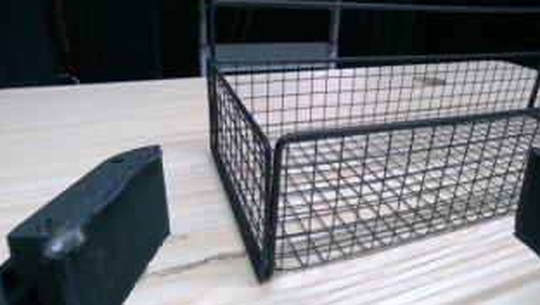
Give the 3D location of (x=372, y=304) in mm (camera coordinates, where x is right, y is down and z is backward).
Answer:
(50, 74, -182)

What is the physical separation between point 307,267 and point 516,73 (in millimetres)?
582

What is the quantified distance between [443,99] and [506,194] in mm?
222

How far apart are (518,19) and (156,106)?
1.536 m

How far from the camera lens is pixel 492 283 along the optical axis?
191 millimetres

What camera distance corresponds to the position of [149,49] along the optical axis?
1.596m

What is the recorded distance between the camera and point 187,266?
0.674ft

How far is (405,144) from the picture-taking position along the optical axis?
332 mm

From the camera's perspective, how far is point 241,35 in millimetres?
2181

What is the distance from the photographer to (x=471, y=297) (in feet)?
0.601

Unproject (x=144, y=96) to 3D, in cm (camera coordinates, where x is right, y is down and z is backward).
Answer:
(-14.2, -6.5, -44.3)

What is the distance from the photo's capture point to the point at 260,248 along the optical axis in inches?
8.11

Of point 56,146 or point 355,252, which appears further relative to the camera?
point 56,146

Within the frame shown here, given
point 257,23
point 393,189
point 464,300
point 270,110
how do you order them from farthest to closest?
1. point 257,23
2. point 270,110
3. point 393,189
4. point 464,300

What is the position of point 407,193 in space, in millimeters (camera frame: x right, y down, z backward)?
(99, 29, -264)

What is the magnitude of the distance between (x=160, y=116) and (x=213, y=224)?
190mm

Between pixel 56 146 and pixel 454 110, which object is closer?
pixel 56 146

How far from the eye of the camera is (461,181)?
279 mm

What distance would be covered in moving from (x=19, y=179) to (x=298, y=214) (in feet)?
0.656

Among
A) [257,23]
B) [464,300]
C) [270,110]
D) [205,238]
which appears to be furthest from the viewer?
[257,23]

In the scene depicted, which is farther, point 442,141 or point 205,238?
point 442,141

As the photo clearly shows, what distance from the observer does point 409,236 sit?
0.225 metres

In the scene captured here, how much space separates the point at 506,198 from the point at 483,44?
4.966 feet
